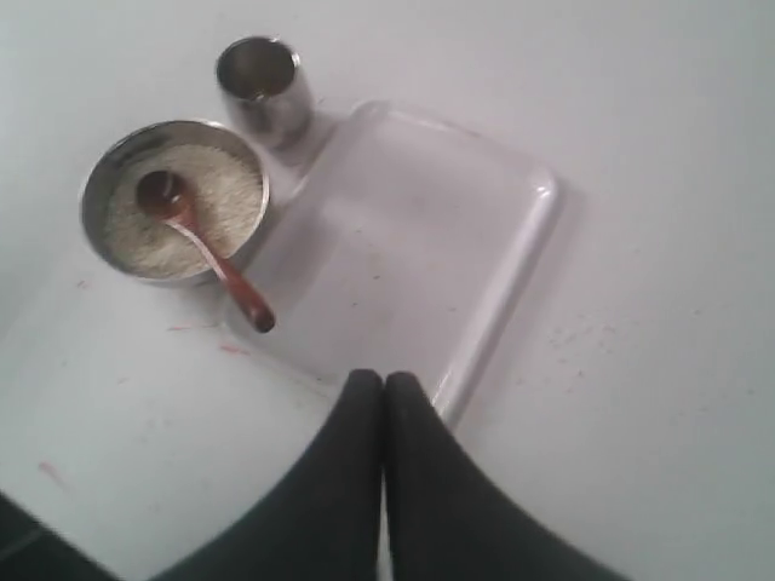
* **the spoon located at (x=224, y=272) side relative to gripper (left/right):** Left.
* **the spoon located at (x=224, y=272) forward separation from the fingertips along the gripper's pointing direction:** 29.8 cm.
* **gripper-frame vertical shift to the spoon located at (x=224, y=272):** Down by 8.4 cm.
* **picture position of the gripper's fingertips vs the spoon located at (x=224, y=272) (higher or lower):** Lower.
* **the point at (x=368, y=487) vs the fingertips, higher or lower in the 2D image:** Lower.
